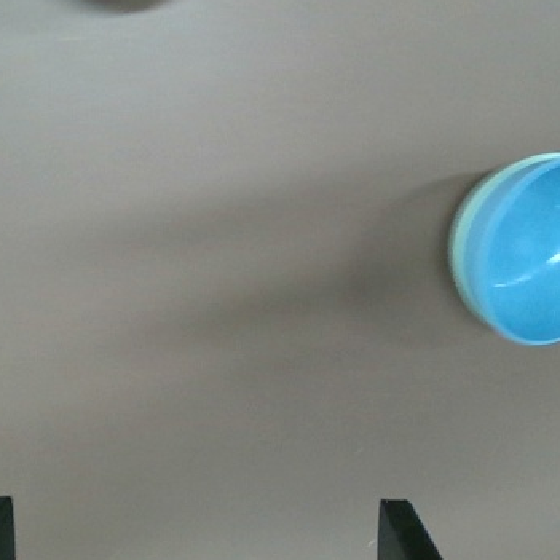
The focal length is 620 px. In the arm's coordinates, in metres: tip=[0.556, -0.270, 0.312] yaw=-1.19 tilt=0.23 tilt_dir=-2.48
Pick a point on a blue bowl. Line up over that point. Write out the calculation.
Blue bowl: pixel (546, 233)
Where the gripper would land: (196, 235)
Error right in the picture ≈ 0.266 m
Error up in the picture ≈ -0.004 m
Picture right, in the arm's axes = (cos(yaw), sin(yaw)) = (cos(-1.19), sin(-1.19)) = (0.372, -0.928)
Picture up, in the arm's axes = (-sin(yaw), cos(yaw)) = (0.928, 0.372)
Move = error right × picture right + error up × picture up = 0.266 × (0.372, -0.928) + (-0.004) × (0.928, 0.372) = (0.095, -0.248) m
Goal = tip + move = (0.556, -0.270) + (0.095, -0.248) = (0.651, -0.518) m
Length of the move = √(0.095² + (-0.248)²) = 0.266 m
Lined up before the move (within 0.02 m)? 0.266 ≥ 0.02, so no
